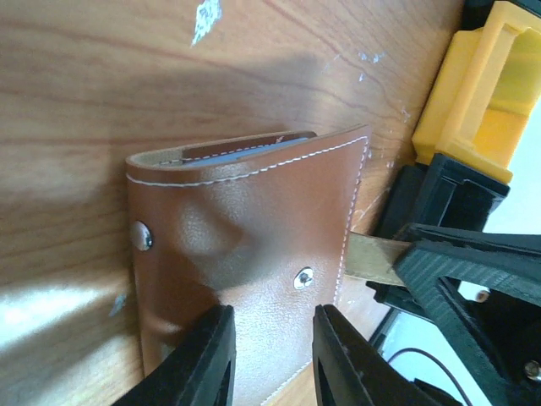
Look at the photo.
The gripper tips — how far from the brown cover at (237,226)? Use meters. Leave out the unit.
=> 0.035
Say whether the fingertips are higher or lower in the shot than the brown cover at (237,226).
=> lower
